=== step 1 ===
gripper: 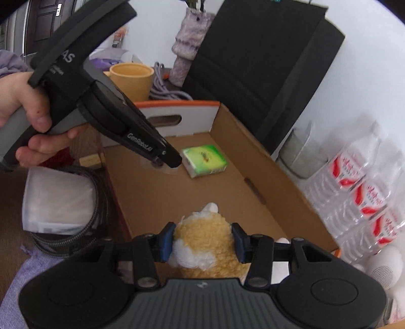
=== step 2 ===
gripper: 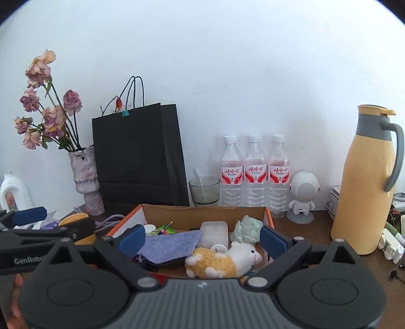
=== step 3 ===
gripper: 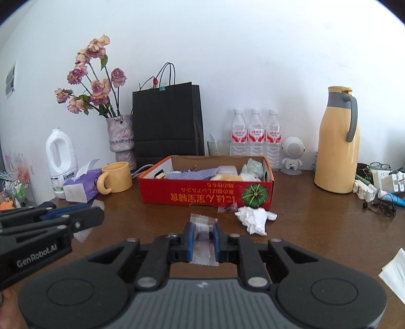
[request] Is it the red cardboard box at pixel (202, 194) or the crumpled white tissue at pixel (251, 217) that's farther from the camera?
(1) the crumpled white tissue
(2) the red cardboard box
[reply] (2) the red cardboard box
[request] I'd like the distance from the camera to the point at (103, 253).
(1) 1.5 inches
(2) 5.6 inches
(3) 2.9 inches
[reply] (3) 2.9 inches
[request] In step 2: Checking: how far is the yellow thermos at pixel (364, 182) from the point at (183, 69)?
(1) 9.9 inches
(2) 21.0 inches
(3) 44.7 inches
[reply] (2) 21.0 inches
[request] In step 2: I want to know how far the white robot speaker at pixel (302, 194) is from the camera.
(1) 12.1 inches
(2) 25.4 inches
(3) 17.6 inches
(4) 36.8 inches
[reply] (3) 17.6 inches
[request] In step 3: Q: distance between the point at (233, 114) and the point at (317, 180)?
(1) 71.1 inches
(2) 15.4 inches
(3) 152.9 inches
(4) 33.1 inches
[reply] (2) 15.4 inches
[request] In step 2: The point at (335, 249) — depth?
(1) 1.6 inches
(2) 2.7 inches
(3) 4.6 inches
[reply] (2) 2.7 inches
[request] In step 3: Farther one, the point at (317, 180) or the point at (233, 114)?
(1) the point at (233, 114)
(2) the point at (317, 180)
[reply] (1) the point at (233, 114)
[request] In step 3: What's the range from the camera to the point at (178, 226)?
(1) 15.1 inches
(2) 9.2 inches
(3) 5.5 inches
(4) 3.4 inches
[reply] (1) 15.1 inches
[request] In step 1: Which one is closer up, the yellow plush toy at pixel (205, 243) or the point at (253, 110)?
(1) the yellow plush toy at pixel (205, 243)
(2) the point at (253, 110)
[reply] (1) the yellow plush toy at pixel (205, 243)
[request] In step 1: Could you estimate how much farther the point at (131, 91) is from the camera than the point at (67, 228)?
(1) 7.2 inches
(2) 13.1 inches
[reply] (1) 7.2 inches
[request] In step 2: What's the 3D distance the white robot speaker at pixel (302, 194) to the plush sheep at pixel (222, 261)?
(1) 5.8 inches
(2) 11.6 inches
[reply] (2) 11.6 inches
